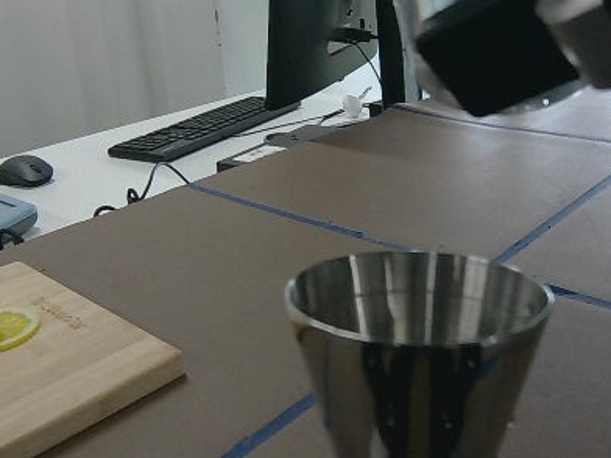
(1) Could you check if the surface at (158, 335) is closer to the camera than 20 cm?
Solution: No.
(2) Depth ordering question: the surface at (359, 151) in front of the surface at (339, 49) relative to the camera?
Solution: Yes.
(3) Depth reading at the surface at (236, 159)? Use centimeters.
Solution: 105.2
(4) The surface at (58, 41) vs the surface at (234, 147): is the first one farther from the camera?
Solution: Yes.
